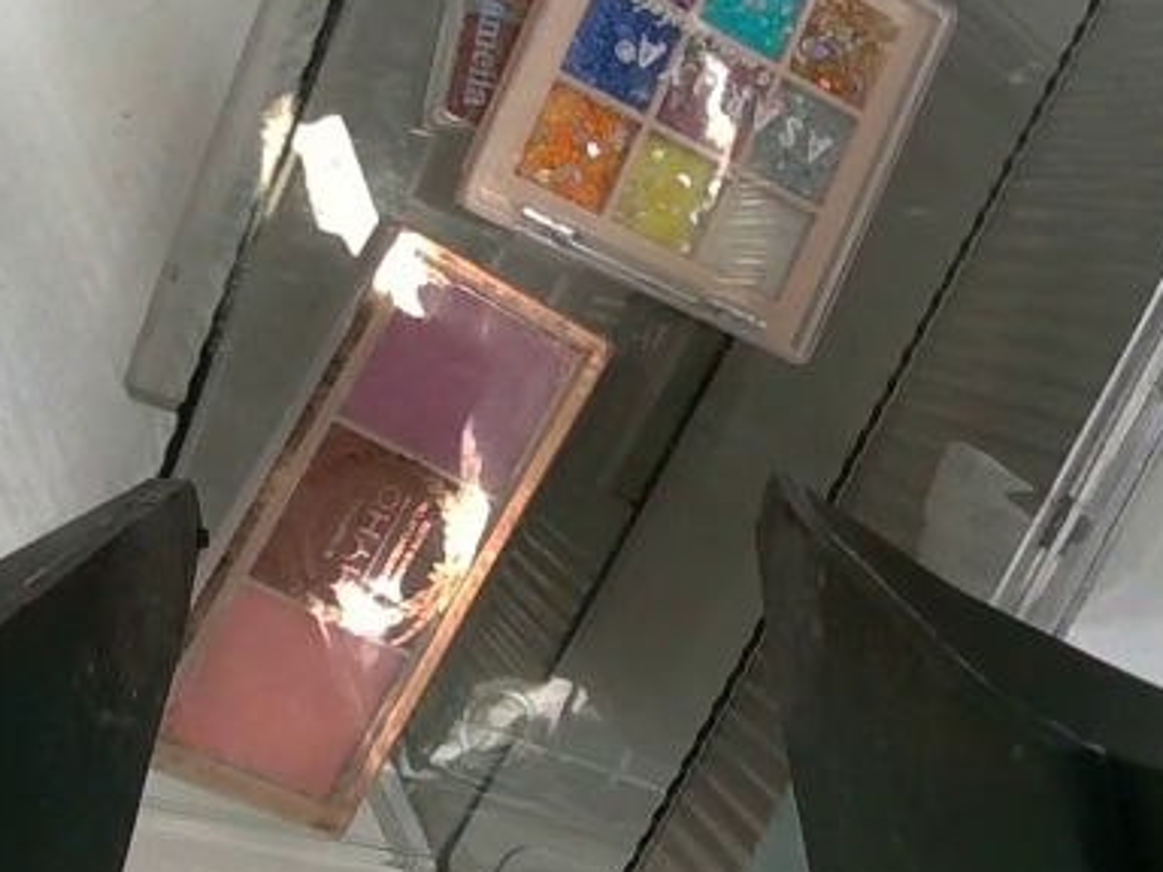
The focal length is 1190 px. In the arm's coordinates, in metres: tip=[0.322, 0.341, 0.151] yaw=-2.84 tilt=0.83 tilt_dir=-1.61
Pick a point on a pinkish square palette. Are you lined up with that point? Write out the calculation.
Pinkish square palette: at (364, 546)
Where the gripper would land, going straight down: (367, 428)
Offset right in the picture ≈ 0.000 m
Offset up in the picture ≈ -0.021 m
Picture right, in the arm's axes = (cos(yaw), sin(yaw)) = (cos(-2.84), sin(-2.84)) = (-0.955, -0.297)
Picture up, in the arm's axes = (-sin(yaw), cos(yaw)) = (0.297, -0.955)
Move = offset right * picture right + offset up * picture up = 0.000 * (-0.955, -0.297) + (-0.021) * (0.297, -0.955) = (-0.006, 0.020) m
New position = tip + move = (0.322, 0.341) + (-0.006, 0.020) = (0.316, 0.361) m
Distance to move = sqrt((-0.006)^2 + 0.020^2) = 0.021 m
Lined up (within 0.02 m)? 0.021 >= 0.02, so no
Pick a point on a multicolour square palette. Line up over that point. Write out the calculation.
Multicolour square palette: at (716, 83)
Where the gripper would land, going straight down: (367, 428)
Offset right in the picture ≈ 0.060 m
Offset up in the picture ≈ 0.061 m
Picture right, in the arm's axes = (cos(yaw), sin(yaw)) = (cos(-2.84), sin(-2.84)) = (-0.955, -0.297)
Picture up, in the arm's axes = (-sin(yaw), cos(yaw)) = (0.297, -0.955)
Move = offset right * picture right + offset up * picture up = 0.060 * (-0.955, -0.297) + 0.061 * (0.297, -0.955) = (-0.039, -0.076) m
New position = tip + move = (0.322, 0.341) + (-0.039, -0.076) = (0.283, 0.265) m
Distance to move = sqrt((-0.039)^2 + (-0.076)^2) = 0.085 m
Lined up before the move (within 0.02 m)? 0.085 >= 0.02, so no
